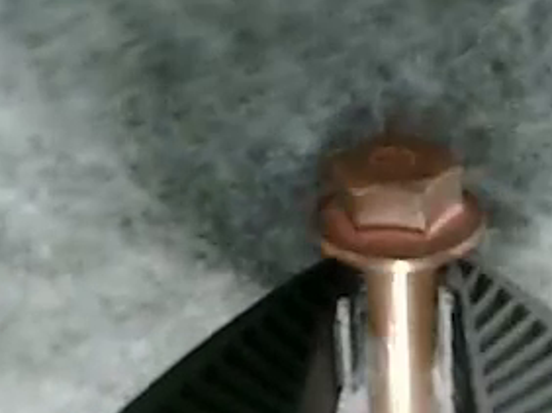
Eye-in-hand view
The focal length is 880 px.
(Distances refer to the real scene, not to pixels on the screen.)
The vector from the spot at pixel (410, 81) to the spot at pixel (380, 294) has a length of 0.027 m.
The 3D distance between the spot at pixel (110, 394) and the spot at pixel (314, 71) comes to 0.051 m.
In camera coordinates, the spot at pixel (519, 278) has a depth of 0.122 m.
A straight line from the spot at pixel (515, 65) to the spot at pixel (519, 278) would be 0.031 m long.
As far as I can tell, the spot at pixel (310, 116) is 0.110 m from the camera.
From where the picture was taken, the spot at pixel (314, 71) is about 0.108 m away.
